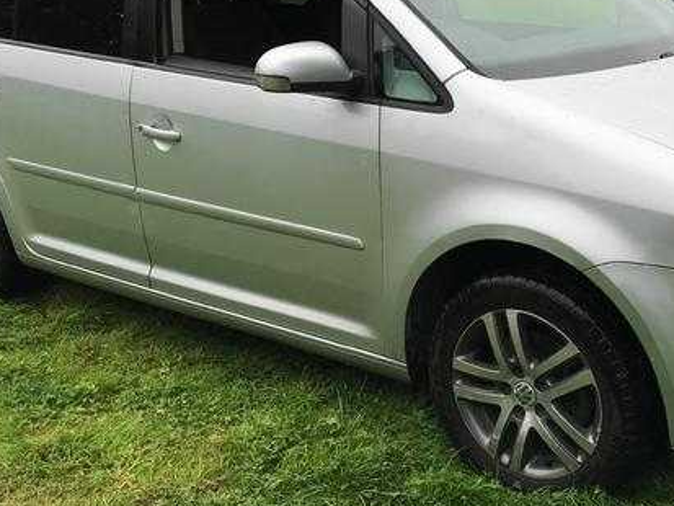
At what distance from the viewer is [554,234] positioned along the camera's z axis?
2864 mm

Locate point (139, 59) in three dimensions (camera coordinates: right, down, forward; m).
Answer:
(-0.71, -0.70, 3.98)

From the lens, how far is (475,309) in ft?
10.3

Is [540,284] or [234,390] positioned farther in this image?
[234,390]

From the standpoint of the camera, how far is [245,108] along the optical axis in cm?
360

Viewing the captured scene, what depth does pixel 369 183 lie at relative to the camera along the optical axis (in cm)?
330

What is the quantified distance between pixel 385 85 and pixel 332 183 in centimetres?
35

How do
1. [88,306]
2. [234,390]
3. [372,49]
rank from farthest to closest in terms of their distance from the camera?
[88,306], [234,390], [372,49]

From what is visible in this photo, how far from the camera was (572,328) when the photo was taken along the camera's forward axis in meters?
2.93

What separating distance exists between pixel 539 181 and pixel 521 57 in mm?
545

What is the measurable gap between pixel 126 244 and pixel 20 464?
0.93m

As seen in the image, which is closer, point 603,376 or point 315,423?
point 603,376

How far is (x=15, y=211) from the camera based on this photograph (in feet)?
15.4

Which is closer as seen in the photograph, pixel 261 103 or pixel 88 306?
pixel 261 103

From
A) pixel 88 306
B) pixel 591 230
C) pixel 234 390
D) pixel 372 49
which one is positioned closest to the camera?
pixel 591 230

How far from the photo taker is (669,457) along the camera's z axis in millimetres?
3276

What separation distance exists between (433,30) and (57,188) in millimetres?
1843

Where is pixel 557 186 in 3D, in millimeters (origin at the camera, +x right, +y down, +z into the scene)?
(588, -176, 2884)

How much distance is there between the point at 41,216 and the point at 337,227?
1651mm

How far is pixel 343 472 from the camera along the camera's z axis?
344 centimetres

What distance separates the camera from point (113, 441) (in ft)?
12.5

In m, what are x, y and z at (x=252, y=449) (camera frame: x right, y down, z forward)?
(-0.27, 0.64, 3.65)

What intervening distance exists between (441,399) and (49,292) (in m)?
2.52
